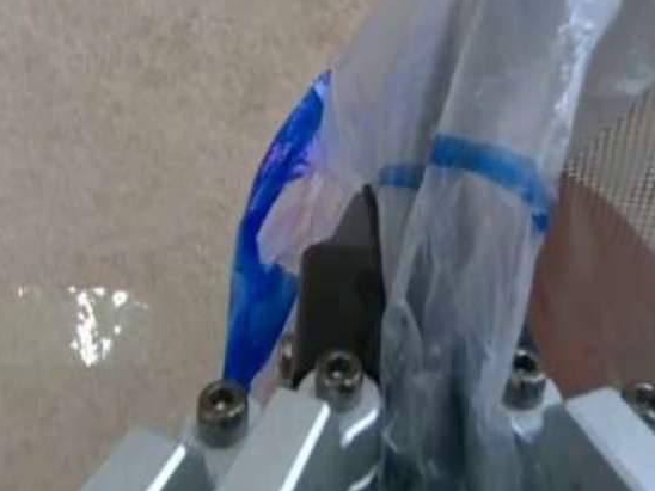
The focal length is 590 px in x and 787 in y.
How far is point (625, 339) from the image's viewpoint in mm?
214

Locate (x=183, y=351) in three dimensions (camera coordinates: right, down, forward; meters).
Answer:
(-0.102, 0.057, 0.420)

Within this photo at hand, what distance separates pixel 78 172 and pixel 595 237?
1.187 feet

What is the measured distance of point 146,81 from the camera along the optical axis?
46.2 centimetres

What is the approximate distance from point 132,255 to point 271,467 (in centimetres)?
37.7

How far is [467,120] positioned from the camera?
0.308 feet

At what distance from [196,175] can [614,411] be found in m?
0.401

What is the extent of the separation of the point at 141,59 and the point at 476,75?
41.8 cm

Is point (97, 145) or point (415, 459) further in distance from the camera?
point (97, 145)

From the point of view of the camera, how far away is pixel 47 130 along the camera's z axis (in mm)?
436

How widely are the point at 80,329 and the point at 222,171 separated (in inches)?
5.31

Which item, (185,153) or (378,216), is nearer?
(378,216)

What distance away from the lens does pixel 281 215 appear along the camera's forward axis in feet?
0.509

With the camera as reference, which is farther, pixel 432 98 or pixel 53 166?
pixel 53 166

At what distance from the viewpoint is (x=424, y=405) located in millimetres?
95

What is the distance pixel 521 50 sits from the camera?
92mm

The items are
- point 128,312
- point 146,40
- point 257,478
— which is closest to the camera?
point 257,478

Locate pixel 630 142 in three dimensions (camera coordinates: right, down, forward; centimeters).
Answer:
(10.0, -2.5, 18.8)

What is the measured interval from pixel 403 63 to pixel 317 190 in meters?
0.042

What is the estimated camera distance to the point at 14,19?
45.1 centimetres

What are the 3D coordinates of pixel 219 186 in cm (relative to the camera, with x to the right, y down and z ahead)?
(-8.3, -3.5, 45.4)

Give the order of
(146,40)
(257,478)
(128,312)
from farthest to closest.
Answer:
1. (146,40)
2. (128,312)
3. (257,478)

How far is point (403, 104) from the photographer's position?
0.365 feet
